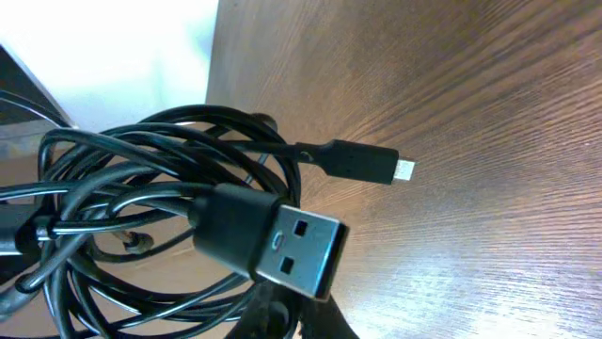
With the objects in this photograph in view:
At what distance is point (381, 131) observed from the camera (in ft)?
0.883

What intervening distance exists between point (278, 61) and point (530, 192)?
0.333m

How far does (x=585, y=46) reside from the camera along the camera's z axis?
13.5 cm

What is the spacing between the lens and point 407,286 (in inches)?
11.43

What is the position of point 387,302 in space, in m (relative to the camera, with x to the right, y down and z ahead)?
(0.096, 0.145, 0.329)

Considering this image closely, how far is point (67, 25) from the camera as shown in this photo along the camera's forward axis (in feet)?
1.765

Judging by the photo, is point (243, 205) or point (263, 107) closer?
point (243, 205)

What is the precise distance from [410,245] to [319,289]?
0.224 m

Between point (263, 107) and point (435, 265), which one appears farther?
point (263, 107)

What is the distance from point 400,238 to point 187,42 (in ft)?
2.042

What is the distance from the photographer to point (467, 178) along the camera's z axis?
0.204 meters

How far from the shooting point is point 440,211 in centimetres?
23.2

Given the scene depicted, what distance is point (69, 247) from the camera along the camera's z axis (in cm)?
13.1

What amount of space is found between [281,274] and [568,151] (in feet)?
0.519

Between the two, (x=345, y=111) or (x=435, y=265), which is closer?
(x=435, y=265)

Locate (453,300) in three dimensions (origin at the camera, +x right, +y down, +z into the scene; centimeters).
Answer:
(12.4, 10.6, 24.2)

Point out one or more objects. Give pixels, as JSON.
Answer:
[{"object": "large USB plug", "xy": [281, 247]}, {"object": "small plug", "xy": [374, 164]}]

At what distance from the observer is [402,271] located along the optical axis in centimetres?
29.2
